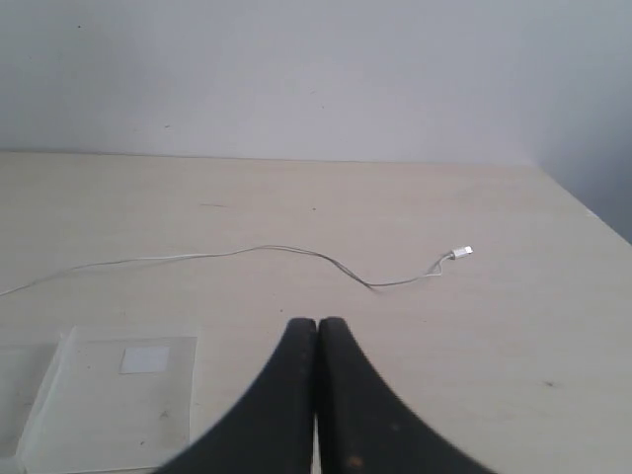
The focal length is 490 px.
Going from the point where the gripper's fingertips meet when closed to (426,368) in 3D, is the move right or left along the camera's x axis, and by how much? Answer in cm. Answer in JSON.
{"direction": "right", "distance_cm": 8.5}

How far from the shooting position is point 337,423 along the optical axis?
74mm

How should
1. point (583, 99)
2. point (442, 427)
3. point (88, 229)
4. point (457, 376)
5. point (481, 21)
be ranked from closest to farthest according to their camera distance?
point (442, 427) → point (457, 376) → point (88, 229) → point (481, 21) → point (583, 99)

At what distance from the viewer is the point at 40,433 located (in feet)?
1.012

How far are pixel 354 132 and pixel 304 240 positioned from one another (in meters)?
0.230

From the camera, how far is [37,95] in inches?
25.37

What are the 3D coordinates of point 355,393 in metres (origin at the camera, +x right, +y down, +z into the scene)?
(0.007, 0.029, 0.082)

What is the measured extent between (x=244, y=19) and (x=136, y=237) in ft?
0.981

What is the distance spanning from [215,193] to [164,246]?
127mm

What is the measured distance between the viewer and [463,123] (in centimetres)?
69.4

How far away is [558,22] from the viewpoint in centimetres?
62.1

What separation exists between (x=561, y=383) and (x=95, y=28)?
2.054ft

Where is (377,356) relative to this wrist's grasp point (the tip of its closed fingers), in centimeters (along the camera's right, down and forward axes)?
(4.9, 7.6, 26.7)

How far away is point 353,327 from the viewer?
1.359 feet

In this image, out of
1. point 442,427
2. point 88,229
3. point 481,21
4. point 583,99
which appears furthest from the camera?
point 583,99

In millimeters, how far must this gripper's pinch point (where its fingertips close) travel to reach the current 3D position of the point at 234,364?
269

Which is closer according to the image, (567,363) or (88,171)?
(567,363)

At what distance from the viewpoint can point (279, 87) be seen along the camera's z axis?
65.3cm

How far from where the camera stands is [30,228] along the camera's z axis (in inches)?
20.06

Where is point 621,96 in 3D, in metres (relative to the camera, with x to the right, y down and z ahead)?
(0.428, -0.171, 0.685)

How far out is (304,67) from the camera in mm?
639

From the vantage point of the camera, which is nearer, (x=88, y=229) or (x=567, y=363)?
(x=567, y=363)

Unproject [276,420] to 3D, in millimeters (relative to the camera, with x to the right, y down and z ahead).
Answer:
(-6, 30, 74)

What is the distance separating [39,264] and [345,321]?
0.289m

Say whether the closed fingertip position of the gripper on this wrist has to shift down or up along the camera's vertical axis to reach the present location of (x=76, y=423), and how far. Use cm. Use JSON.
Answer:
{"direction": "down", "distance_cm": 9.8}

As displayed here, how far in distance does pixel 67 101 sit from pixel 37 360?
1.349 feet

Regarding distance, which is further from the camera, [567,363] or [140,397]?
[567,363]
